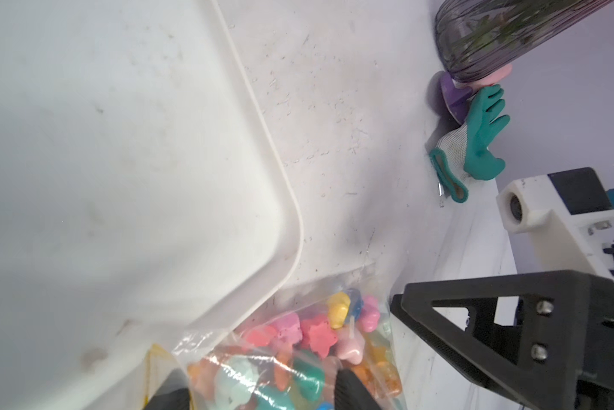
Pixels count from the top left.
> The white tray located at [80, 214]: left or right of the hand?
Should be left.
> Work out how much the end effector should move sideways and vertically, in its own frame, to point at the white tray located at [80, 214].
Go 7.6 centimeters left and 3.8 centimeters up.
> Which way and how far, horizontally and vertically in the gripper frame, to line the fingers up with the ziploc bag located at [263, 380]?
Shift 0.2 centimeters left and 4.8 centimeters down.
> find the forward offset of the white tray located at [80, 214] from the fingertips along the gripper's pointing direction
Still 4.5 centimeters.
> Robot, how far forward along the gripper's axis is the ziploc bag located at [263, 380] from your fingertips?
Around 3.7 centimeters forward.
